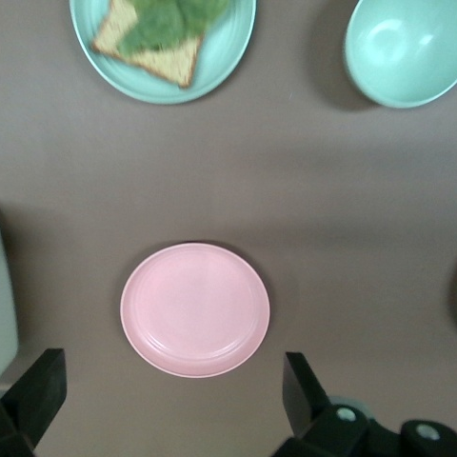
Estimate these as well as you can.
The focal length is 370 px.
remaining stroke from the jaw tips to the blue plate at (226, 42) (centimetres): 27.2
sideways and up-down fingertip shift to the blue plate at (226, 42) (centimetres; positive means right and up): 4.1, 25.3
